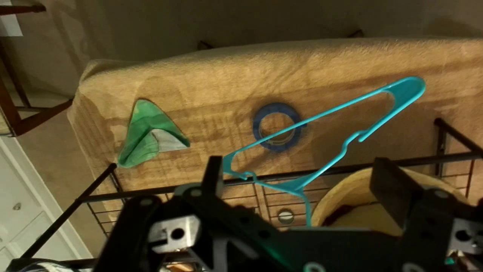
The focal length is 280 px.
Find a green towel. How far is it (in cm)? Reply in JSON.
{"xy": [155, 136], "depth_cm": 66.1}
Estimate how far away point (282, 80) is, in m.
0.588
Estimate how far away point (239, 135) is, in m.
0.657
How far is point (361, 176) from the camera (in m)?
0.497
